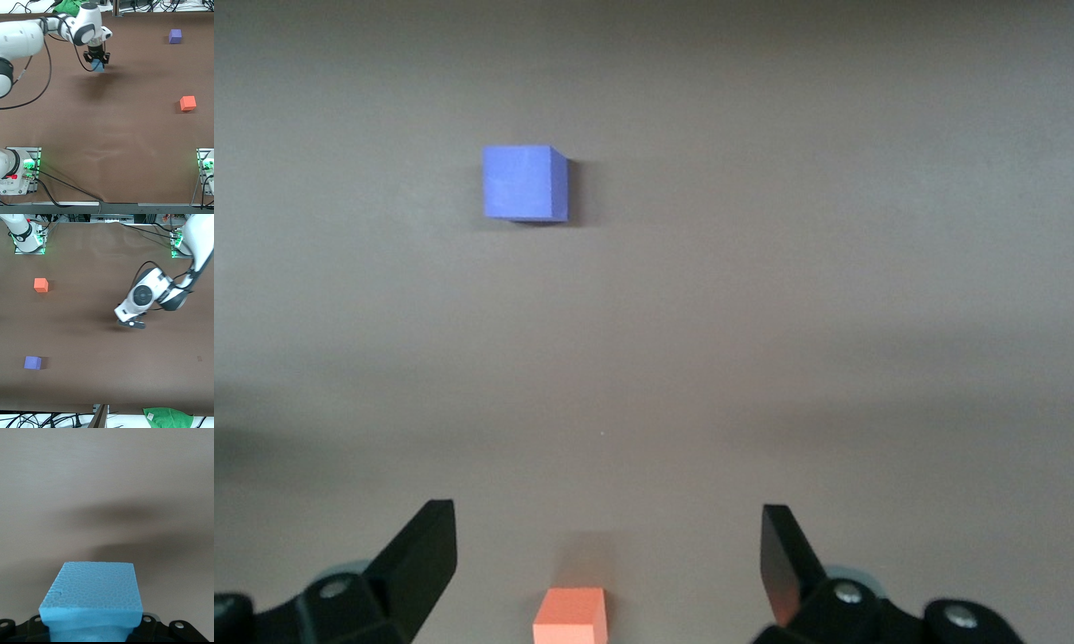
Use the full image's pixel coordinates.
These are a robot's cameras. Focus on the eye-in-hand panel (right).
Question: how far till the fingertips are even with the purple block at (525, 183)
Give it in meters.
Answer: About 0.300 m.

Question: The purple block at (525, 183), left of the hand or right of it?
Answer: Left.

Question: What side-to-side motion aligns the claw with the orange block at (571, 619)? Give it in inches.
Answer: 2.4 in left.

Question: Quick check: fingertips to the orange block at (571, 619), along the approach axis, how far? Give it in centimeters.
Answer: About 32.7 cm.

